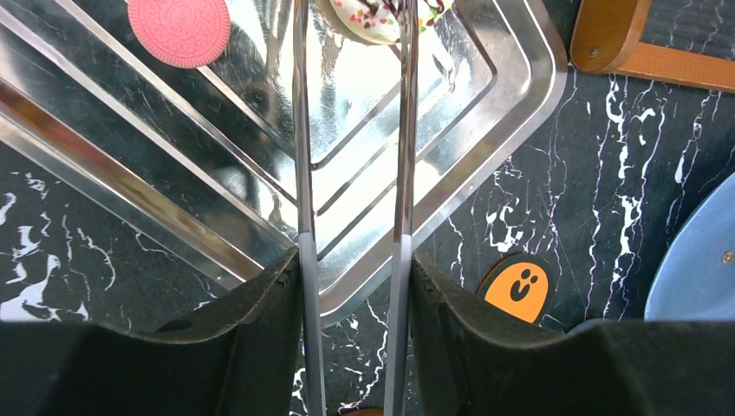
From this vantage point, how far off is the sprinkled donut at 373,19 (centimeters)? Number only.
19.4
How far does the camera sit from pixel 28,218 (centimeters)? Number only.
19.3
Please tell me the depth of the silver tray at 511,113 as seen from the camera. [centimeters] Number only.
25.4
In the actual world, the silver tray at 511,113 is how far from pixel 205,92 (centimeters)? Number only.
19.3
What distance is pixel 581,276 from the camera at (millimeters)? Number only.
339
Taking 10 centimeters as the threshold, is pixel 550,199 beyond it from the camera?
yes
